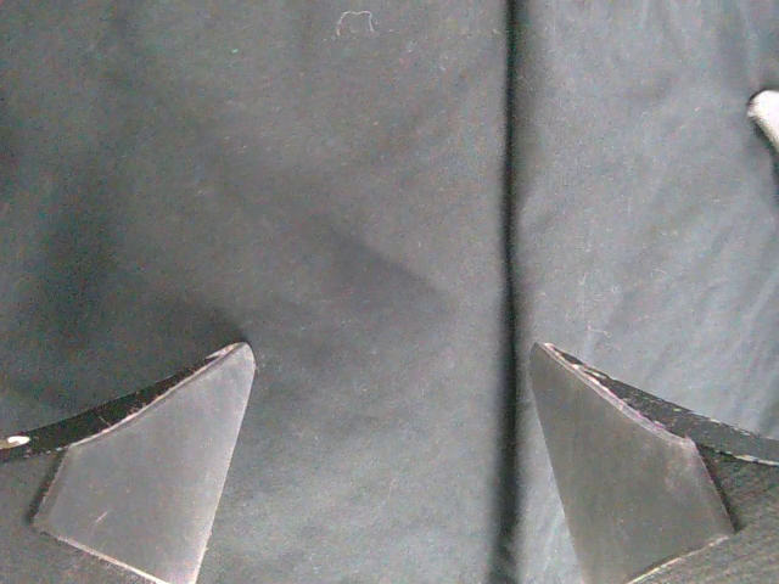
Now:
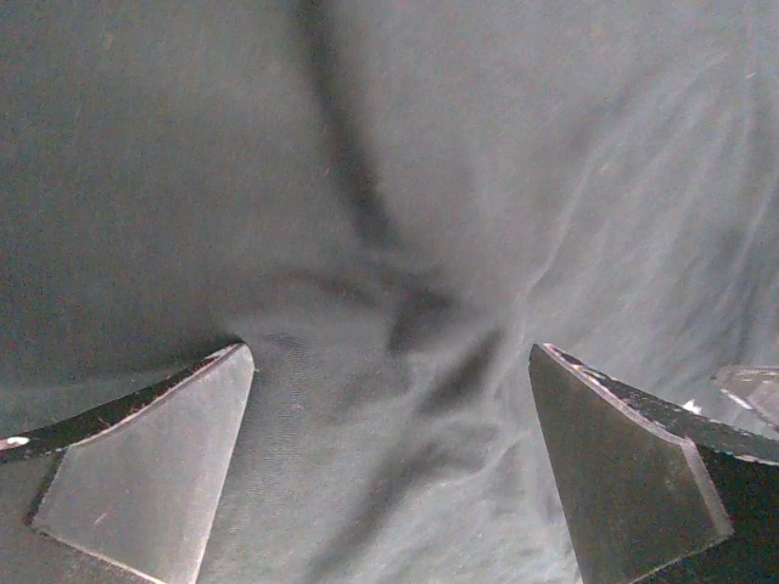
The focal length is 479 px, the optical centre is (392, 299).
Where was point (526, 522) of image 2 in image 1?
hidden
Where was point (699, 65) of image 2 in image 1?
out of view
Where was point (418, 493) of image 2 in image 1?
hidden
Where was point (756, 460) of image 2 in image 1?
on the gripper
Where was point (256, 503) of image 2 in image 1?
[466, 421]
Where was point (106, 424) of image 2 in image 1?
on the gripper
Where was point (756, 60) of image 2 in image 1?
out of view
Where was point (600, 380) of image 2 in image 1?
on the gripper
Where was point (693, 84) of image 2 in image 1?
out of view
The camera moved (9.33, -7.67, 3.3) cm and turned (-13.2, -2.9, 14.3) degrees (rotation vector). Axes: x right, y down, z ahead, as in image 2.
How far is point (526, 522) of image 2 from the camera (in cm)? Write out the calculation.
Same point in image 1: hidden, so can't triangulate
Depth: about 25.1 cm
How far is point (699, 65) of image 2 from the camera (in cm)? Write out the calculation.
Same point in image 1: out of view, so can't triangulate
Depth: about 22.0 cm
